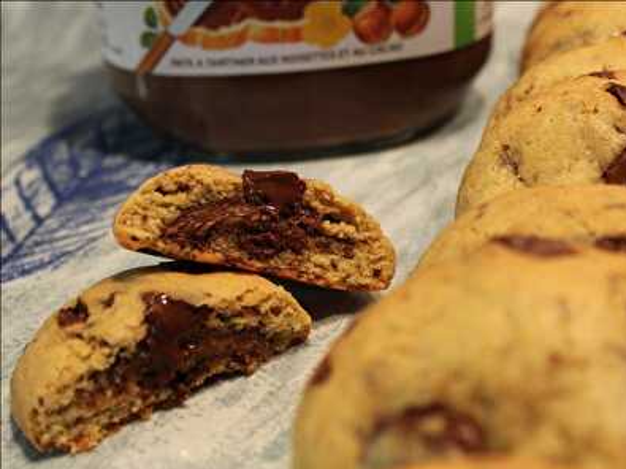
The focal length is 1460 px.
Of point (338, 57) and the broken cookie @ (145, 349), the lower depth value goes to the broken cookie @ (145, 349).
The distance between the lens and point (252, 194) is 0.299 m.
The camera sees point (541, 160) at a depth of 0.287 m.
Along the camera's viewing axis, point (10, 306) is 0.336 m out.
